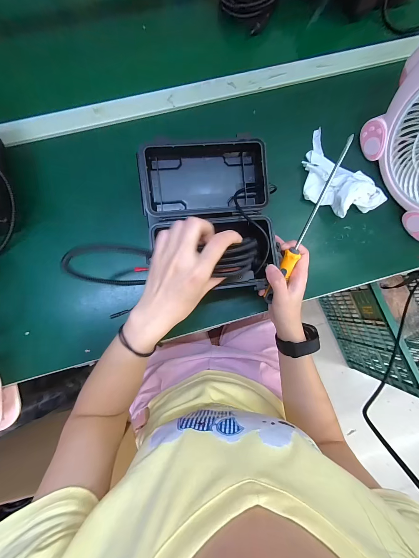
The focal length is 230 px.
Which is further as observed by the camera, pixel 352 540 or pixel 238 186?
pixel 238 186

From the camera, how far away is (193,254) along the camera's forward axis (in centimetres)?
25.0

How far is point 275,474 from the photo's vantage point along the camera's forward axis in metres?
0.21

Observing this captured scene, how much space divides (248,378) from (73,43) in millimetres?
1014

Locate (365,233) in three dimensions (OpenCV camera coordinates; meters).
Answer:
(0.283, -0.083, 0.419)

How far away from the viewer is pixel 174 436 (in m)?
0.25

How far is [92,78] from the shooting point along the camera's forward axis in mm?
744

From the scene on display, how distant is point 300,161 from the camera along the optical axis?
0.42 meters

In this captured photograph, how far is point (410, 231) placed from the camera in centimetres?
41.2

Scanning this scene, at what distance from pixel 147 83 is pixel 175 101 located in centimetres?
47.0

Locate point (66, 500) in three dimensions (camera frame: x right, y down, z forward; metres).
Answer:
(-0.132, 0.204, 0.217)

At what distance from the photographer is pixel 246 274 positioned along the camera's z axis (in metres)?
0.33

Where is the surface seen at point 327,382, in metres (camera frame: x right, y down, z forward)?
(0.575, 0.503, 1.133)

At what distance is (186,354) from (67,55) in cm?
92.2

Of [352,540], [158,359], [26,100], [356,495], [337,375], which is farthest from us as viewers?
[337,375]

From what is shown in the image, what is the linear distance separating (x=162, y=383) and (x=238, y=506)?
320mm

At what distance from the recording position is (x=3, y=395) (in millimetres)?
385

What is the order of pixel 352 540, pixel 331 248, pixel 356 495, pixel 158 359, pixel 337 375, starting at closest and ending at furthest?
1. pixel 352 540
2. pixel 356 495
3. pixel 331 248
4. pixel 158 359
5. pixel 337 375

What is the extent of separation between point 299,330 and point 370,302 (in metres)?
0.58

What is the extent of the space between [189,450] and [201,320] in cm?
19.0

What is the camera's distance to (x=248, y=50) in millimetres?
619

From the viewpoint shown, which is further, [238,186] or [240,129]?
[240,129]

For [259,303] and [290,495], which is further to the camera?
[259,303]
